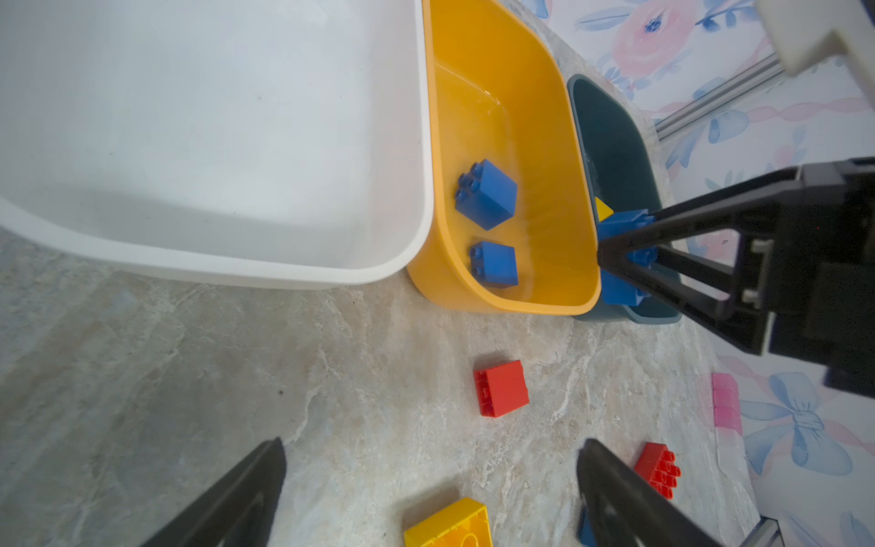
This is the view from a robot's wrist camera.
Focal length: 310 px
Question: Sharing only one half of the picture, left or right, which half would mostly show the dark teal container at (621, 181)?
1: left
2: right
Answer: 2

Question: Starting at the middle of the photo, does the path to the dark teal container at (621, 181) head away from or towards the right border?
1: away from
2: towards
Answer: 2

